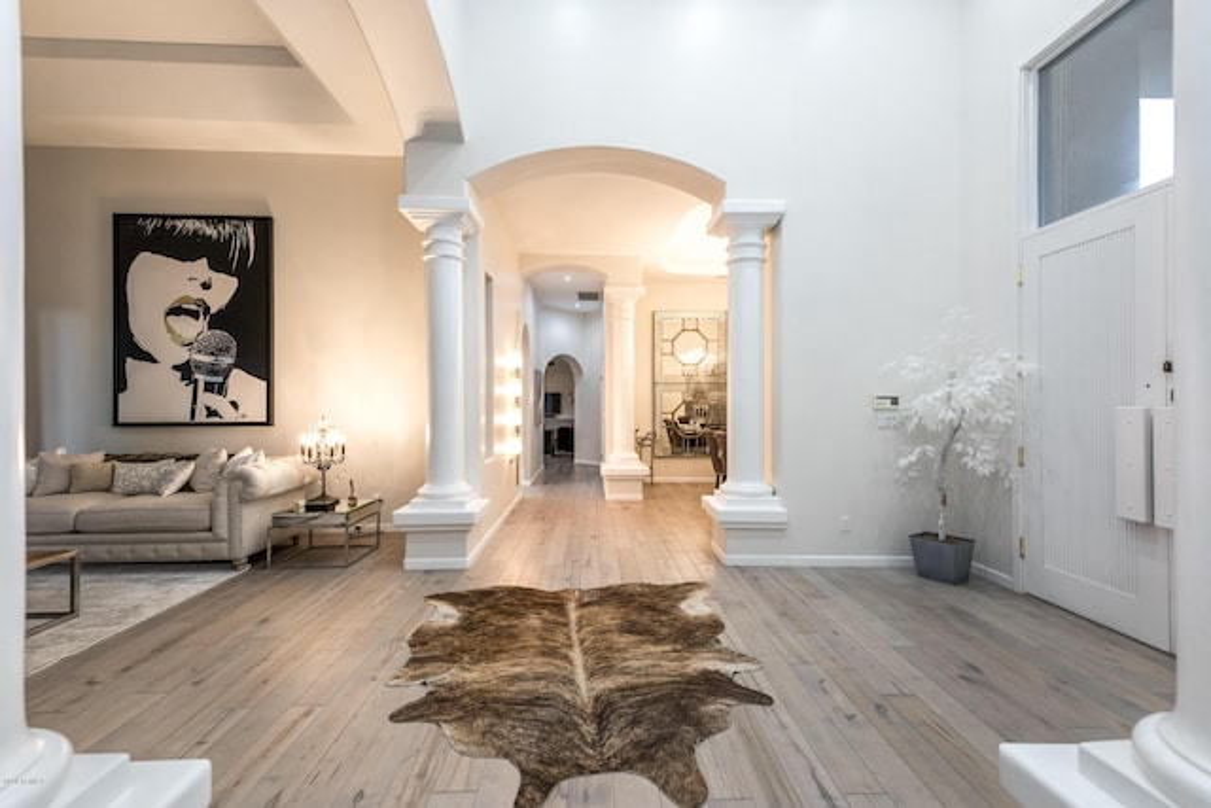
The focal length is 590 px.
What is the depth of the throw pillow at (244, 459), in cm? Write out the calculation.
Edge pixels: (223, 468), (265, 454)
True size ≈ 34.3 cm
Size in pixels = √((265 − 223)² + (468 − 454)²) = 44 px
Depth = focal length × true size / size in pixels = 590 × 34.3 / 44 = 459.9 cm
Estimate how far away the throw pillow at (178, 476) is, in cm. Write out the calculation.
Edge pixels: (193, 461), (159, 495)
True size ≈ 38.1 cm
Size in pixels = √((193 − 159)² + (495 − 461)²) = 48 px
Depth = focal length × true size / size in pixels = 590 × 38.1 / 48 = 468.3 cm
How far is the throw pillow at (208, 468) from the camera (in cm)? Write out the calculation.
Edge pixels: (217, 448), (196, 492)
True size ≈ 38.8 cm
Size in pixels = √((217 − 196)² + (492 − 448)²) = 49 px
Depth = focal length × true size / size in pixels = 590 × 38.8 / 49 = 467.2 cm
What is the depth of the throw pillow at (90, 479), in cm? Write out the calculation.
Edge pixels: (70, 478), (112, 476)
True size ≈ 34.2 cm
Size in pixels = √((112 − 70)² + (478 − 476)²) = 42 px
Depth = focal length × true size / size in pixels = 590 × 34.2 / 42 = 480.4 cm
